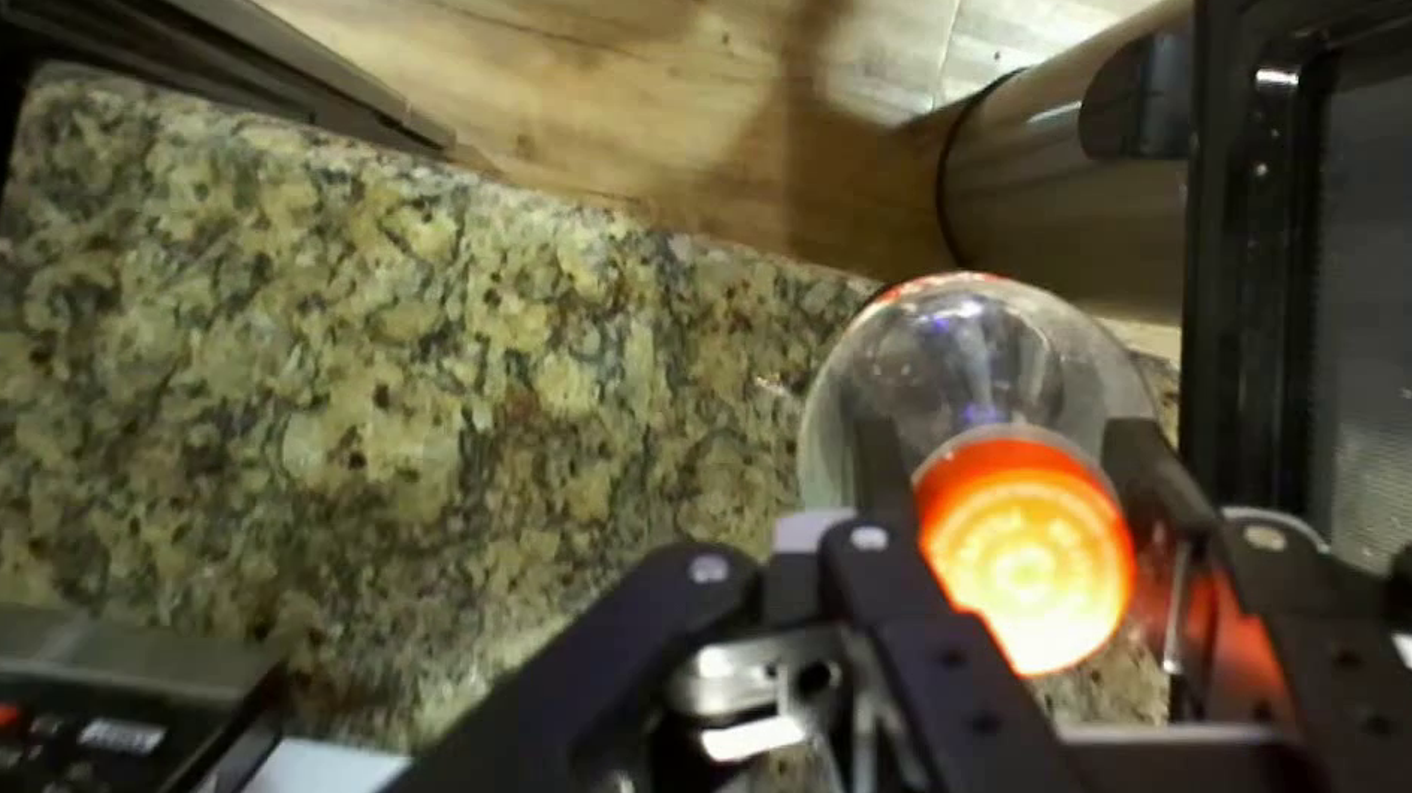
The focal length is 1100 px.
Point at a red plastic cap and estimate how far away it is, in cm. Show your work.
Position in the image: (1030, 565)
Opposite edges: (966, 440), (1096, 653)
Size in the image = sqrt((1096 - 966)^2 + (653 - 440)^2) = 250 px
Physical size ≈ 3.4 cm
Depth = focal length * physical size / size in the image = 1100 * 3.4 / 250 = 15.0 cm
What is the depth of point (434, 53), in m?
1.211
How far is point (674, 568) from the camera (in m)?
0.120
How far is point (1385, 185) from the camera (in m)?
0.339
